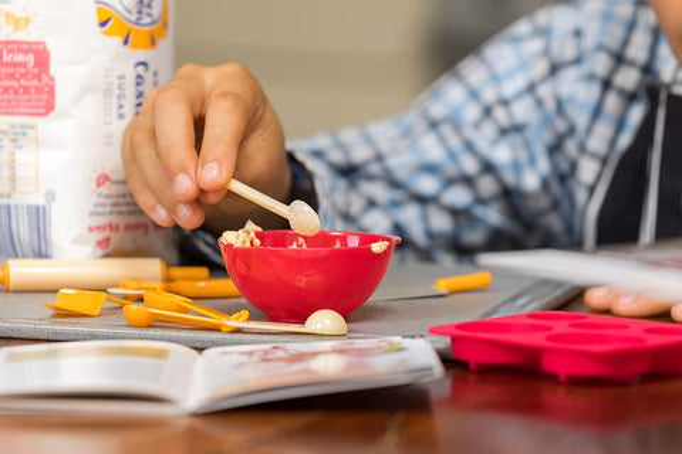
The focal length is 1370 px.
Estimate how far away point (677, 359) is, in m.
0.623
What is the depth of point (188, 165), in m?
0.779
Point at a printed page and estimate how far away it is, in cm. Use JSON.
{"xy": [309, 369], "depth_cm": 58.1}
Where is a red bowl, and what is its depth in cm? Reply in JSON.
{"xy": [307, 271], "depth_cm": 69.6}
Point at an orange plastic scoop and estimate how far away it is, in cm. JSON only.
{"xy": [81, 301], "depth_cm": 72.2}
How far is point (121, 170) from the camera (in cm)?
86.7
